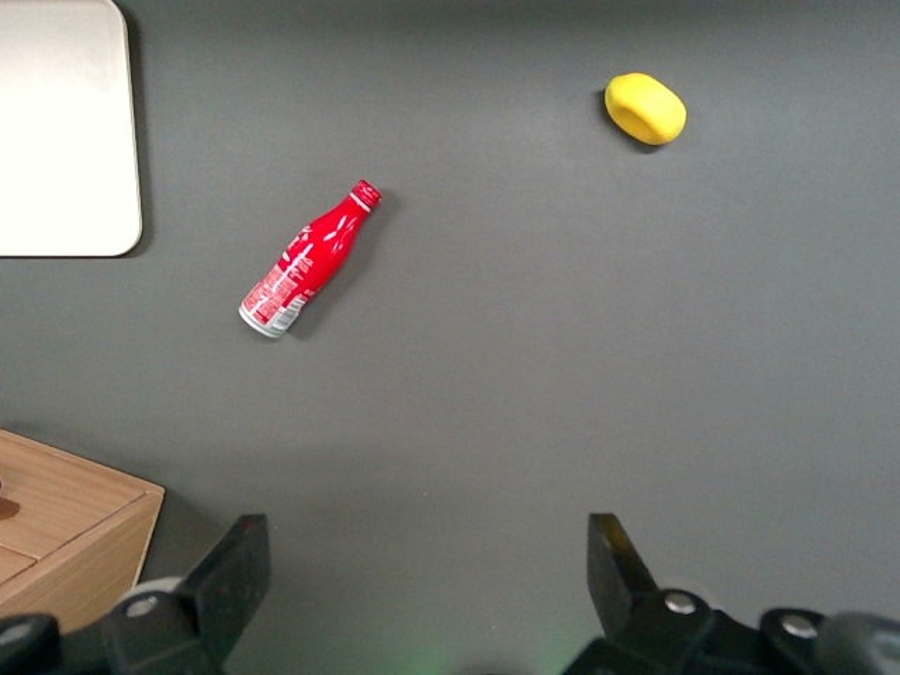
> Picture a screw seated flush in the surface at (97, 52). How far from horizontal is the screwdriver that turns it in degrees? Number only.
89
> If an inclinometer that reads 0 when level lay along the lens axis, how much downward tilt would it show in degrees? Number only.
83
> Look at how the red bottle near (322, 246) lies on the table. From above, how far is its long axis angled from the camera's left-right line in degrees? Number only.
48
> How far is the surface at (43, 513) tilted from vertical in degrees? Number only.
2
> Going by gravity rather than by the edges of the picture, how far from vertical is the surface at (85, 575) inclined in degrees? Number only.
3
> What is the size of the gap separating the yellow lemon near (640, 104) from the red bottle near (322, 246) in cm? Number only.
24.3
